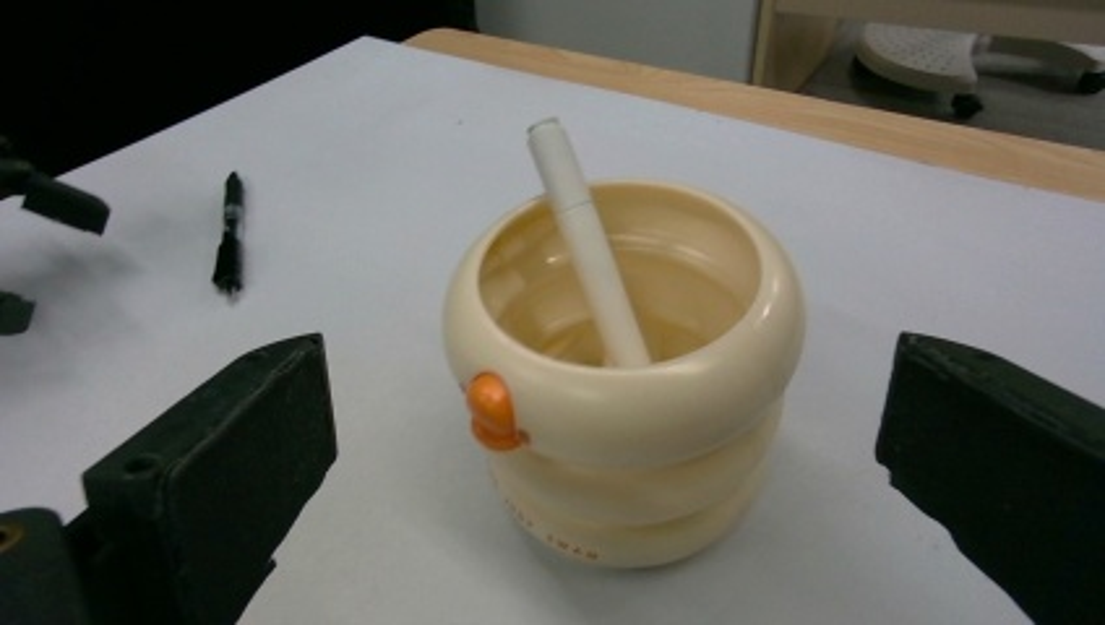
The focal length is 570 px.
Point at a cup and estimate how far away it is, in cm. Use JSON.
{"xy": [626, 446], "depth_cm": 13.3}
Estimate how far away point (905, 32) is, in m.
1.616
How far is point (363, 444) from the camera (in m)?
0.244
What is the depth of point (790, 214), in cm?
32.1
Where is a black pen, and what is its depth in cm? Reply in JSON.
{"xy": [228, 264], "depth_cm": 33.2}
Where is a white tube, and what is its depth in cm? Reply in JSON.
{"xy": [551, 149], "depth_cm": 17.3}
